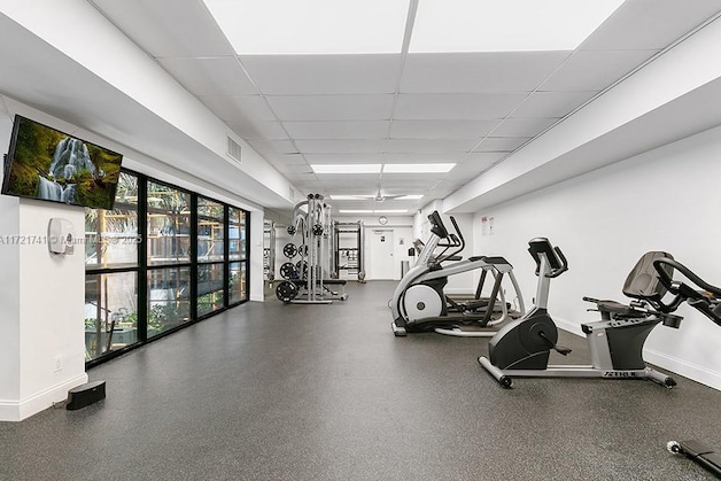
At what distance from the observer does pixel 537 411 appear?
2.50 meters

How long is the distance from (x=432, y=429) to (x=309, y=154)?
3.88 metres

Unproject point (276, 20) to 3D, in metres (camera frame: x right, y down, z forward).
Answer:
(-0.51, -1.34, 2.15)

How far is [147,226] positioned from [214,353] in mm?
1812

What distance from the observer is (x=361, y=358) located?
375 centimetres

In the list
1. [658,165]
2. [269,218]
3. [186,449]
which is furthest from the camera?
[269,218]

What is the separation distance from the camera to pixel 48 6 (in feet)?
5.61

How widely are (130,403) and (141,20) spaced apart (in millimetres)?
2620

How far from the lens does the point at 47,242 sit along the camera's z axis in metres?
2.56

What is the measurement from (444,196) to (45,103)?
777 cm

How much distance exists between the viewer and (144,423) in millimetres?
2363

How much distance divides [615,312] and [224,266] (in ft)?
19.8

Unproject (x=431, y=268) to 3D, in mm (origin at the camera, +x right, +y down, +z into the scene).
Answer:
(989, 385, 4963)

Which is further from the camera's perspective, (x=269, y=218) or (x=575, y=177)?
(x=269, y=218)

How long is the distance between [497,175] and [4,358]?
5.85 m

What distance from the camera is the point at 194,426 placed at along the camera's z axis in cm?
231

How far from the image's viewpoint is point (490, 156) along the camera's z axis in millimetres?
5239

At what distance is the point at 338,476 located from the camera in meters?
1.80

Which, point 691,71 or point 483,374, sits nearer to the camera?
point 691,71

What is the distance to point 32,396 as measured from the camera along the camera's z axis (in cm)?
245

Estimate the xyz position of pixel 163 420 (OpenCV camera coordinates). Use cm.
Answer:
(-132, 121, 239)

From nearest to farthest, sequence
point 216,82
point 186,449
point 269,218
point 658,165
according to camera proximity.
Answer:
point 186,449, point 216,82, point 658,165, point 269,218
